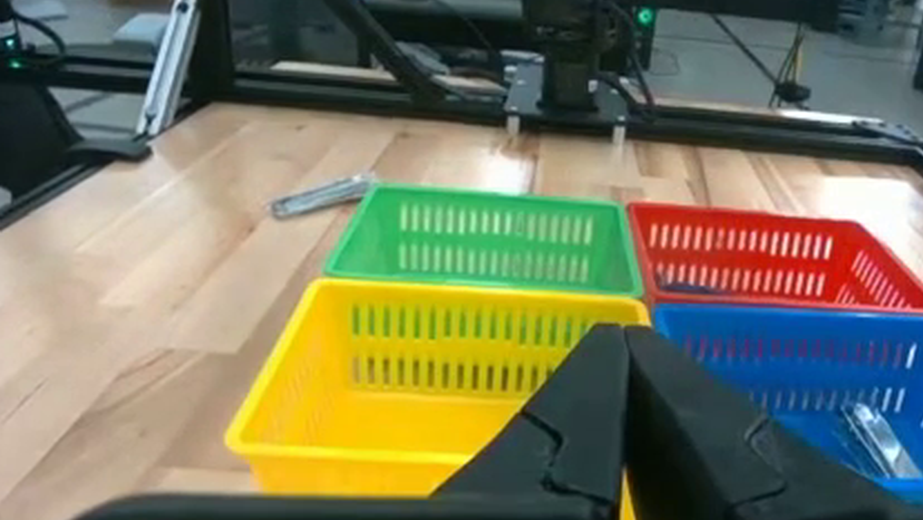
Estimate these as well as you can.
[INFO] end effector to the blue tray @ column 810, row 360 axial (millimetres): 209
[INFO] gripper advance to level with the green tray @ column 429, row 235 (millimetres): 315
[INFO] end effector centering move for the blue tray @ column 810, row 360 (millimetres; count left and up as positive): [-108, -126]
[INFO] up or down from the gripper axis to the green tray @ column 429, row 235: down
